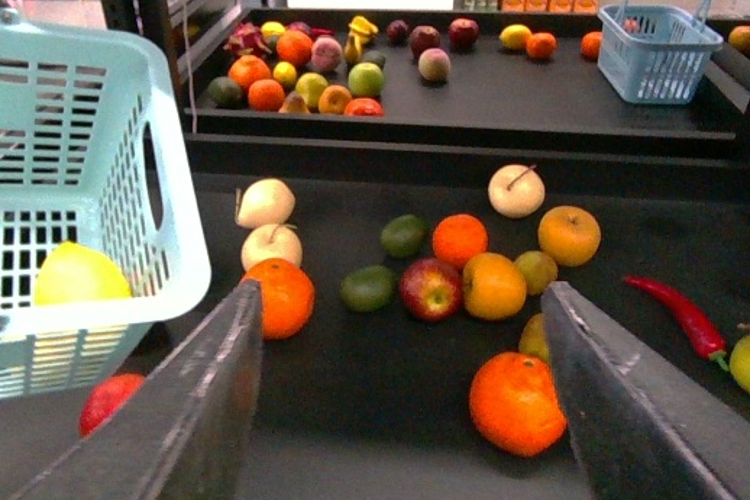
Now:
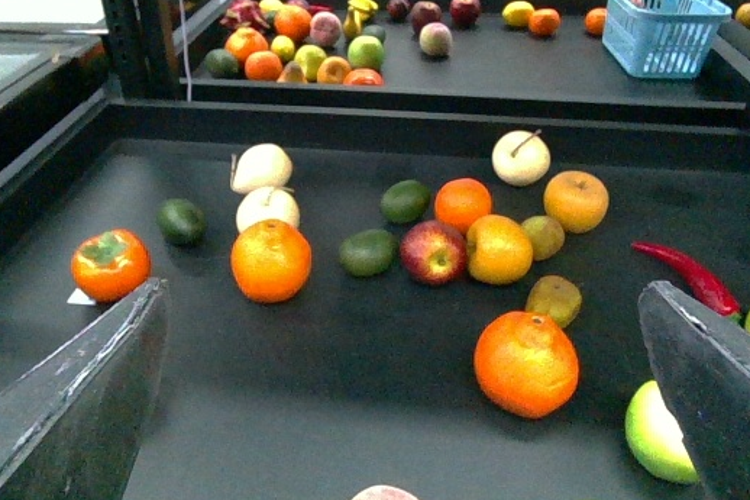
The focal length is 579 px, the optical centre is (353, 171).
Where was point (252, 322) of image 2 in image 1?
hidden
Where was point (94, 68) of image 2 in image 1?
hidden
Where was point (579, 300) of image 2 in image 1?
hidden
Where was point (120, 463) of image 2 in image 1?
on the gripper
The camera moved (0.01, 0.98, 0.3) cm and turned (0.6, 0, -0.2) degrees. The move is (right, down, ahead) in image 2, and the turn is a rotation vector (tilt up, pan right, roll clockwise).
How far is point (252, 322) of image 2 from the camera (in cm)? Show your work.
Same point in image 1: hidden, so can't triangulate
Estimated depth: about 68.6 cm
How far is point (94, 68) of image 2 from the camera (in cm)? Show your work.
Same point in image 1: hidden, so can't triangulate
Estimated depth: about 113.5 cm
